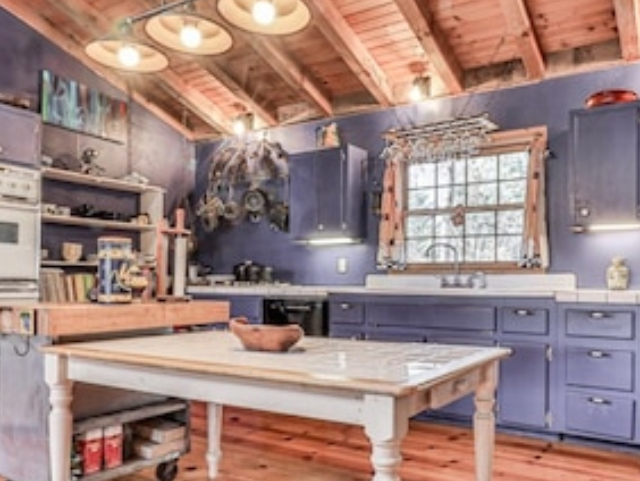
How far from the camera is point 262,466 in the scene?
126 inches

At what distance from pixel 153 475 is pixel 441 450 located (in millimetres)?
1671

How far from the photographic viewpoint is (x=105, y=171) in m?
5.53

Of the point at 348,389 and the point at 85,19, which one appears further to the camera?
the point at 85,19

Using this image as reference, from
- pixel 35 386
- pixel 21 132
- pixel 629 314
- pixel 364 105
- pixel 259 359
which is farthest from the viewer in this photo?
pixel 364 105

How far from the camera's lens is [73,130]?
17.3 ft

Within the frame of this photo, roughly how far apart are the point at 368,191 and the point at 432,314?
56.8 inches

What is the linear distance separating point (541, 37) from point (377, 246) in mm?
2054

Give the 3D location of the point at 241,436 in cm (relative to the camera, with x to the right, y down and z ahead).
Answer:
(-50, 131, 382)

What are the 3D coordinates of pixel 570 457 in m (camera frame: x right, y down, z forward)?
(1.49, 1.28, 3.24)

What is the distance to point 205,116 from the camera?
588 centimetres

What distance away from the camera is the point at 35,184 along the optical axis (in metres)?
4.35

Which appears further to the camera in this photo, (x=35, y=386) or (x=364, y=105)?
(x=364, y=105)

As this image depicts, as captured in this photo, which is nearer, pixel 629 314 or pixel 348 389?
pixel 348 389

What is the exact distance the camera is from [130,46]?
2.70 m

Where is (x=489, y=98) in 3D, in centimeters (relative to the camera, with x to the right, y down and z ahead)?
(135, -110, 451)

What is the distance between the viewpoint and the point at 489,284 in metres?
4.33

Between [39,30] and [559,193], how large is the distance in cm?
441

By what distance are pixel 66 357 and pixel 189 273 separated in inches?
146

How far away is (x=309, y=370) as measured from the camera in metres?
1.62

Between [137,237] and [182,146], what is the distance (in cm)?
119

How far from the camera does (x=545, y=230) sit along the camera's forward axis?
4190 mm

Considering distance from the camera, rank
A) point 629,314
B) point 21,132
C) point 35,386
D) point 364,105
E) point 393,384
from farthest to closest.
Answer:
point 364,105
point 21,132
point 629,314
point 35,386
point 393,384
